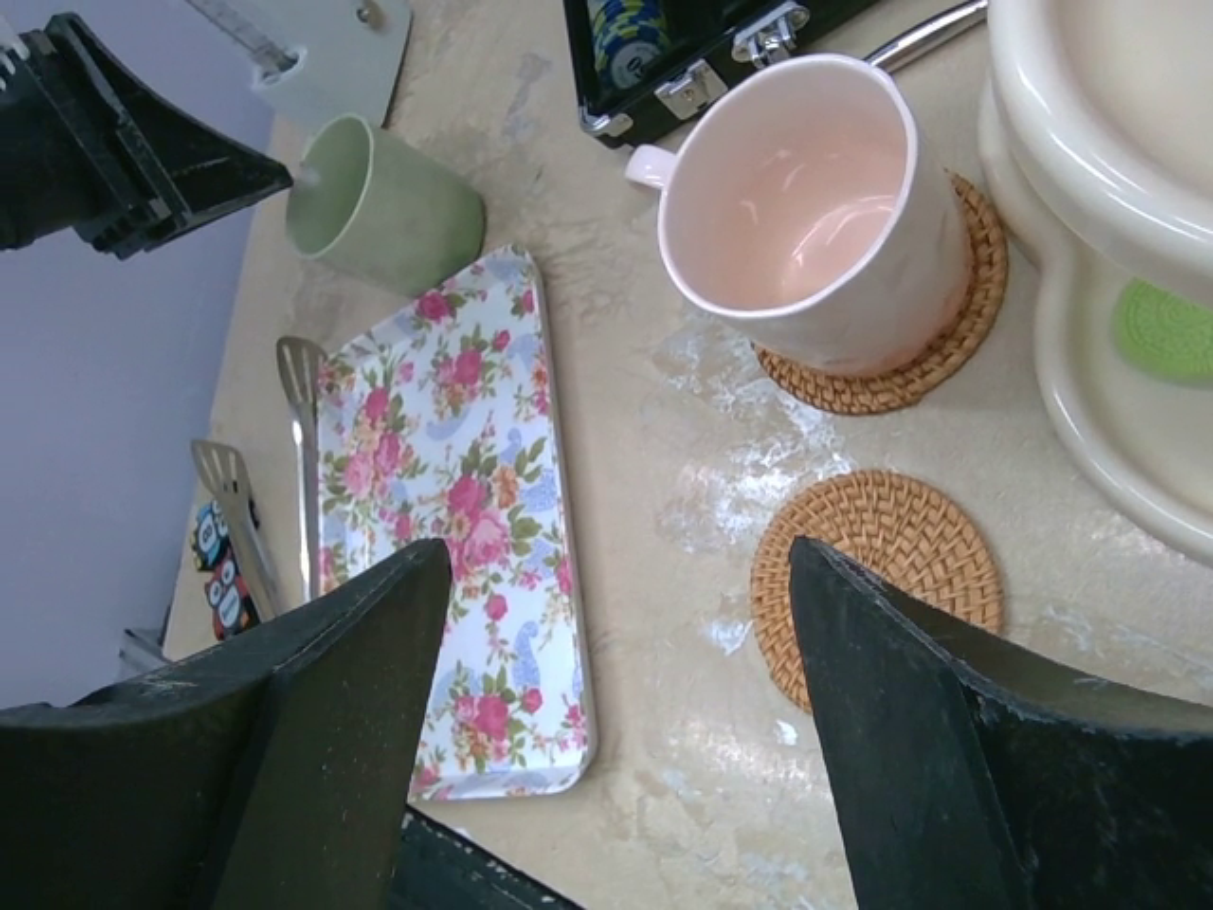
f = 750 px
[request] Moving the green cup away from the photo's centre by pulling: which side is the puller on, right or left?
[reply] Left
[request] Between the green cup and the image centre, which has the smaller pixel x-coordinate, the object or the centre?
[reply] The object
[request] Pushing the woven coaster located at (886, 520) leftward: does that bring it nearer the image centre?
[reply] Yes
[request] Suppose the right side of the image were blacked out. Would the part of the woven coaster located at (886, 520) be hidden?
[reply] Yes
